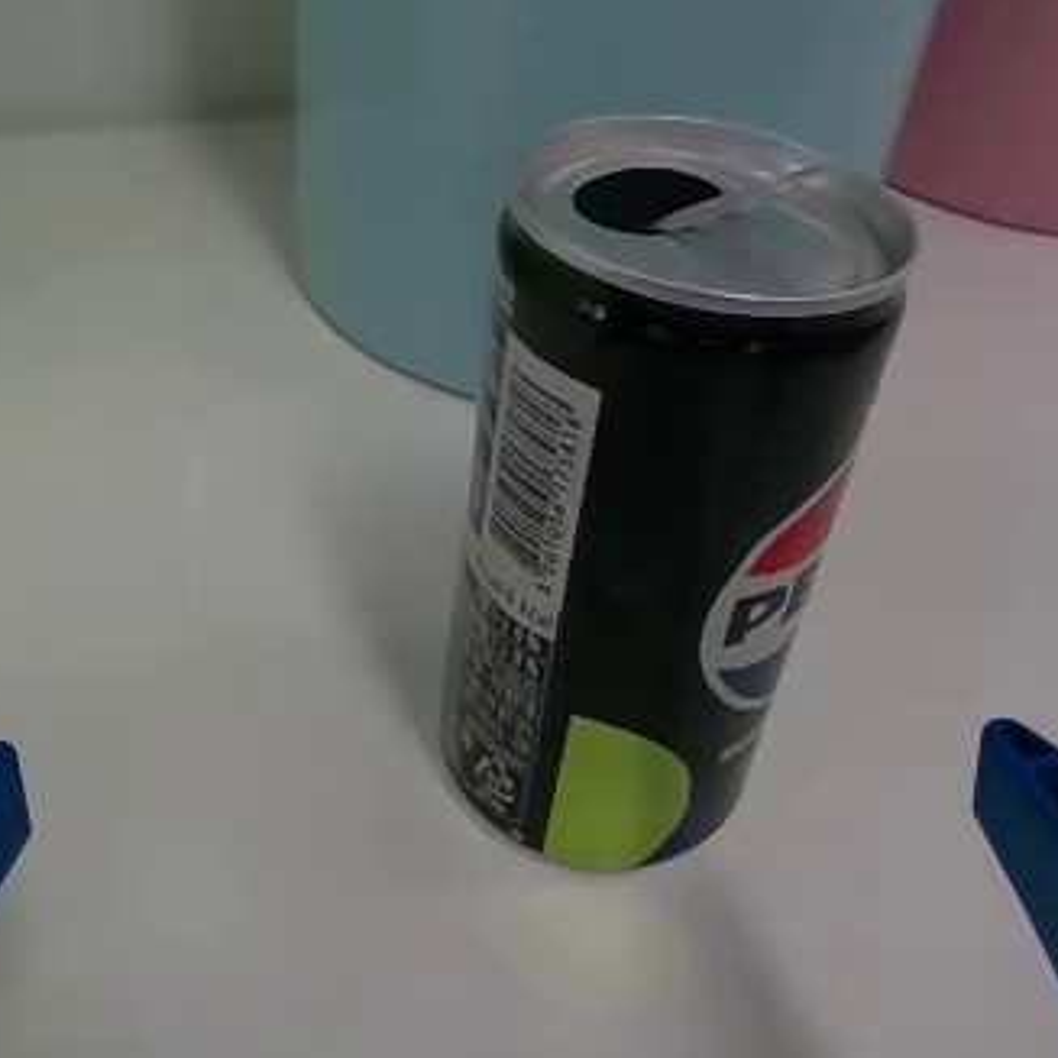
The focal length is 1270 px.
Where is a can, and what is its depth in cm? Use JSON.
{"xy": [681, 380], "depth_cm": 14.6}
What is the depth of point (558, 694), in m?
0.177
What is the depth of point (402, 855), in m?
0.193
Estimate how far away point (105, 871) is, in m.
0.185
